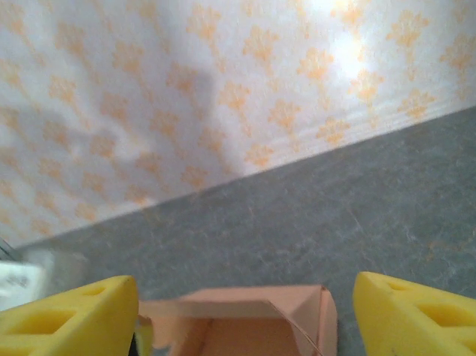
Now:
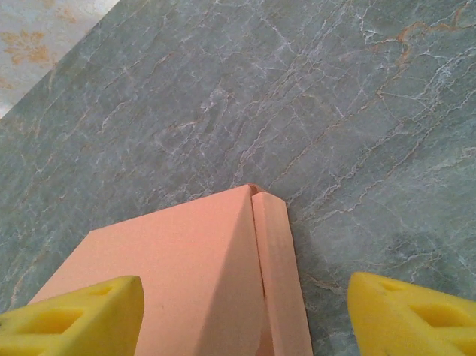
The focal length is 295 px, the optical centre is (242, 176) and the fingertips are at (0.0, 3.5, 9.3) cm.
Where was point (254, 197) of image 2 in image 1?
[323, 292]
